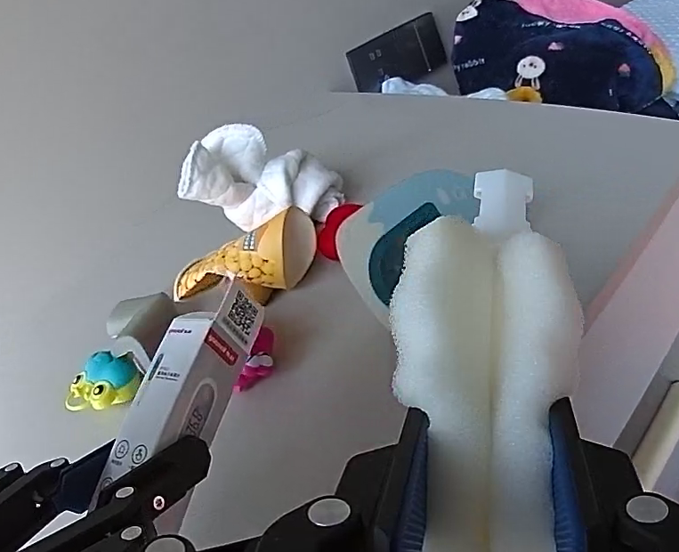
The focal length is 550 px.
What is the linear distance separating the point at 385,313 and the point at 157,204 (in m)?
0.422

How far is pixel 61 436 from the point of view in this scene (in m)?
0.356

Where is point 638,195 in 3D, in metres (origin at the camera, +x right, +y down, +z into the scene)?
(0.188, -0.053, 0.309)

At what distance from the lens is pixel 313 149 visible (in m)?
0.557

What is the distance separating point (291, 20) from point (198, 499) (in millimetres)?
567

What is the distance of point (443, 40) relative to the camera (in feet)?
2.560

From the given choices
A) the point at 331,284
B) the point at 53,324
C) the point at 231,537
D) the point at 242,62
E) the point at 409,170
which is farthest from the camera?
the point at 242,62

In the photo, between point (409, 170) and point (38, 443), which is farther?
point (409, 170)

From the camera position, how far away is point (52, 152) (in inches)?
20.30

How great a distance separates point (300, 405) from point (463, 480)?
0.198m

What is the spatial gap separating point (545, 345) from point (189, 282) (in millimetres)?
278

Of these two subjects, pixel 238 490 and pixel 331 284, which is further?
pixel 331 284

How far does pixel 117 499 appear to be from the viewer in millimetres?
160

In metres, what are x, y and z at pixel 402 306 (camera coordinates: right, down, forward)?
(0.014, 0.007, 0.123)

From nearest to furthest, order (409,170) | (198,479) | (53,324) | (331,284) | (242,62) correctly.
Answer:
(198,479), (331,284), (409,170), (53,324), (242,62)

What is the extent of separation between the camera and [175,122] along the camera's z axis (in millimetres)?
594

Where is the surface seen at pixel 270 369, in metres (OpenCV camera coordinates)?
(-0.041, 0.052, 0.311)

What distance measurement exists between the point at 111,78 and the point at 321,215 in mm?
315

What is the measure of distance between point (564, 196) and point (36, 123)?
510 millimetres

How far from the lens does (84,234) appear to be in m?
0.562

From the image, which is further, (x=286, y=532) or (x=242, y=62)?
(x=242, y=62)

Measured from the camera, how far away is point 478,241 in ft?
0.413

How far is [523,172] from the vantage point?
37.7cm
